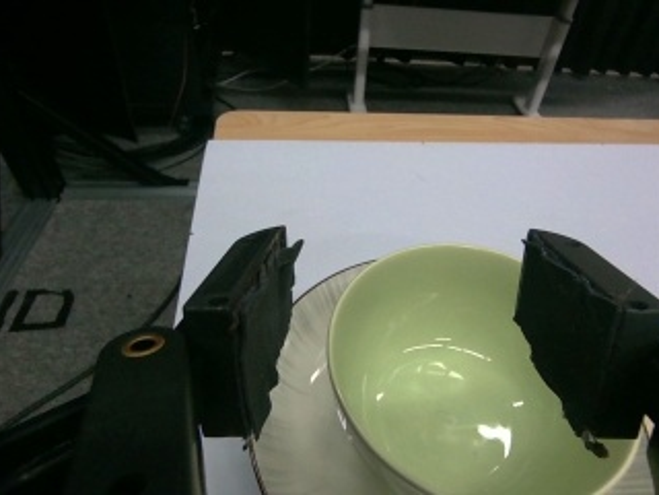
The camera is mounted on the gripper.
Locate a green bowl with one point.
x=464, y=370
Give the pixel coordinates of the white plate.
x=303, y=454
